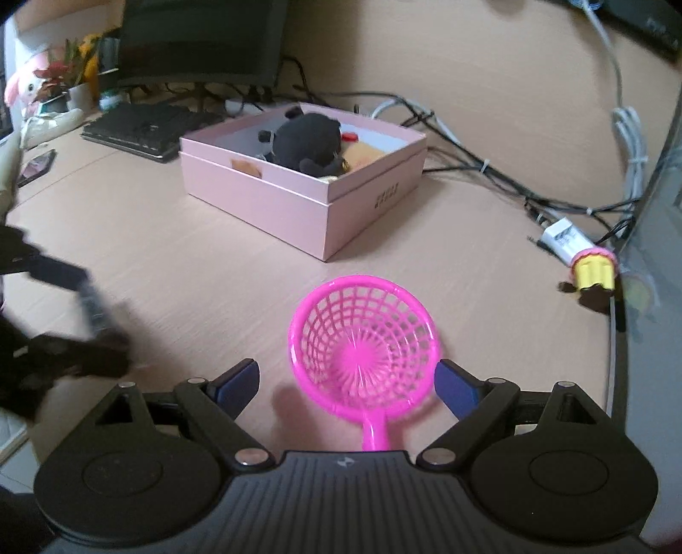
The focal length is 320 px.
Question: To list the yellow cupcake toy after the pink toy strainer when naming things across the image from one edge to the other, which edge, left or right, do you begin at?
Answer: left

Question: Which way would a fan aimed from the monitor at the yellow cupcake toy push the air, left or right as seen by the camera?
Answer: right

Question: When shrinking the frame from the right edge only, which survives the crop longest, the monitor or the white adapter?
Answer: the monitor

Question: A pointer held at the pink toy strainer should indicate the white adapter. Which way in the image does it aim horizontally, right or left?
Answer: right

Question: To get the white adapter sharp after focusing on the pink toy strainer, would the focus have to move farther out?
Answer: yes

